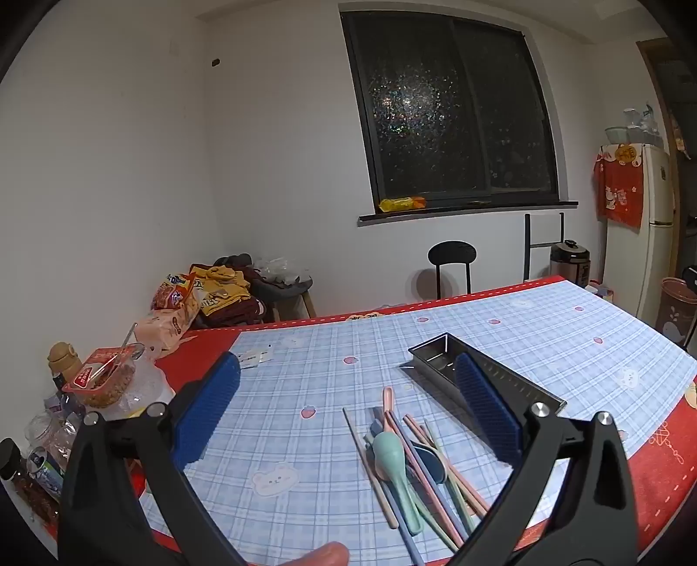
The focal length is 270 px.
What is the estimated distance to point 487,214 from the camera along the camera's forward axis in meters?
1.388

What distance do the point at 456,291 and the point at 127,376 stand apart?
152.5 centimetres

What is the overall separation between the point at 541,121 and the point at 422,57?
38.19 inches

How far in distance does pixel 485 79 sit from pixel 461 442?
6.448 feet

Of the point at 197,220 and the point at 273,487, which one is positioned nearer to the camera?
the point at 273,487

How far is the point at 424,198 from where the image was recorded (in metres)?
1.361

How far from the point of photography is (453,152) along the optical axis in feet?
4.598

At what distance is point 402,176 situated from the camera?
56.51 inches

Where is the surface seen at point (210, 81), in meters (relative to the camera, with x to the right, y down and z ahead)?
(-0.826, -1.186, 1.114)

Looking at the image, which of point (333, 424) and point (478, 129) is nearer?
point (333, 424)

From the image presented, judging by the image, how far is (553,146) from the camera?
52.68 inches

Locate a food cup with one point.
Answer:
(105,379)

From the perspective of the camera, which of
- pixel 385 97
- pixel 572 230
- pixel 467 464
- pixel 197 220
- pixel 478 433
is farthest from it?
pixel 572 230

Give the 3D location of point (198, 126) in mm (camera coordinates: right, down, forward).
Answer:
(-816, -828, 1115)

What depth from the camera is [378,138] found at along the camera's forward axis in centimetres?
136.8

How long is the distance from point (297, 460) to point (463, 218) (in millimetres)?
1433

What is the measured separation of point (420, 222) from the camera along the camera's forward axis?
140.1 centimetres

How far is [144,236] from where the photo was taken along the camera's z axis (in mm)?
738

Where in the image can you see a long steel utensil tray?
[440, 366]
